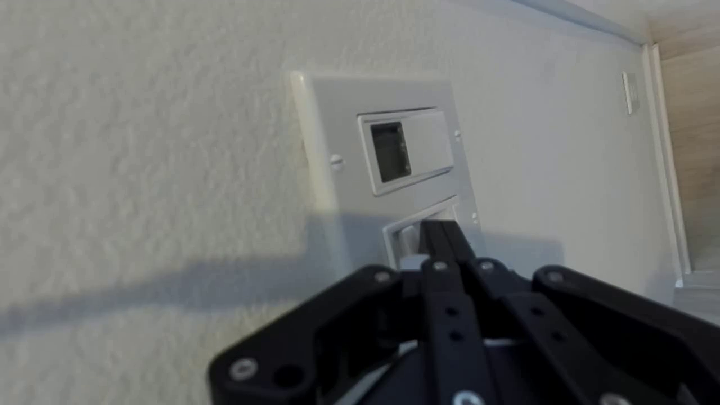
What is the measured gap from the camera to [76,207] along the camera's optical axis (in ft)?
0.311

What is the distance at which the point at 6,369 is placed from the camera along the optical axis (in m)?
0.084

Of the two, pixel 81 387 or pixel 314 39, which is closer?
pixel 81 387

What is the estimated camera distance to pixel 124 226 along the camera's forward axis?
0.102 m

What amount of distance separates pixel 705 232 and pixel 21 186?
1351 millimetres

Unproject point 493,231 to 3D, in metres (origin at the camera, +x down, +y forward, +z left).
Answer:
(0.018, 0.257, -0.081)

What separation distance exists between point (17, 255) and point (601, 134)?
59.5 centimetres

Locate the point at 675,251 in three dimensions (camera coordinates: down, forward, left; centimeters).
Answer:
(12.2, 103.6, -78.3)

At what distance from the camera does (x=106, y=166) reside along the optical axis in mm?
100

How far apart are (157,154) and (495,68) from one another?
244 mm

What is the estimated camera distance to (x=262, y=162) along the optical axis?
0.439 feet

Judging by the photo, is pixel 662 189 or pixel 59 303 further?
pixel 662 189

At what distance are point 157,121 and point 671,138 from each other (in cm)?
126.9

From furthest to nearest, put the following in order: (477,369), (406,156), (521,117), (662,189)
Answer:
(662,189) > (521,117) > (406,156) > (477,369)

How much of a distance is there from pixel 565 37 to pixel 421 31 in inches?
11.79

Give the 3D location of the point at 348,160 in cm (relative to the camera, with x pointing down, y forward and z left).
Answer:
(-1.6, 15.4, 0.5)

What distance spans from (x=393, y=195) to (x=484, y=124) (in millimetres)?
121

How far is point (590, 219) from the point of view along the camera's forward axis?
45.4 centimetres

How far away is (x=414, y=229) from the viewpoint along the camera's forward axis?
178mm

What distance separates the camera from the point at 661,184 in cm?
97.4

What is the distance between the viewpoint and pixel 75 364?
0.092 metres

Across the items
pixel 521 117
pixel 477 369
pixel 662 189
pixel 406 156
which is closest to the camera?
pixel 477 369

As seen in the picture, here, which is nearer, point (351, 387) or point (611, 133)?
point (351, 387)
